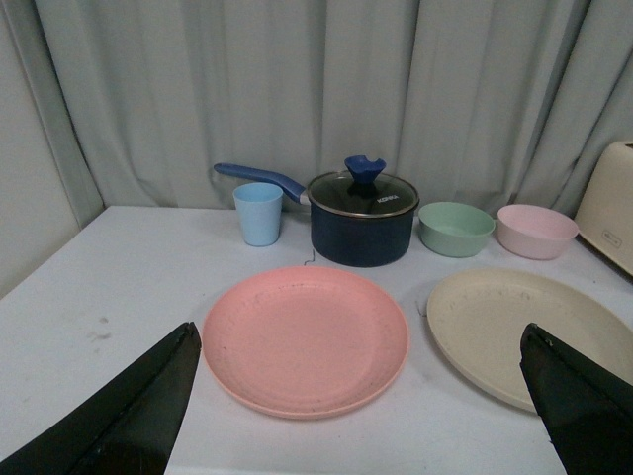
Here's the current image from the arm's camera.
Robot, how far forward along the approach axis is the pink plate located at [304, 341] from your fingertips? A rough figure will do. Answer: 257 mm
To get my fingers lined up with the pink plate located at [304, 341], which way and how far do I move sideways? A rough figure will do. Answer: Left: 22 mm
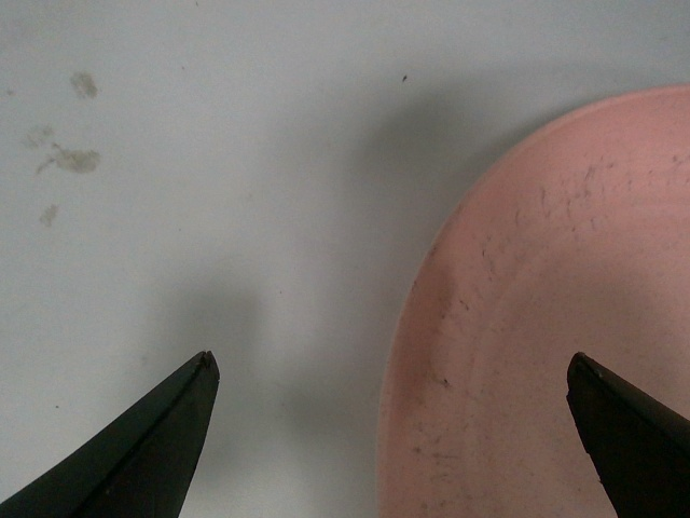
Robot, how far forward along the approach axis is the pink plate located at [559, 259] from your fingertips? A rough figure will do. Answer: 48 mm
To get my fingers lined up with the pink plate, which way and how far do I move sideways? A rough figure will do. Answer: Right: 63 mm
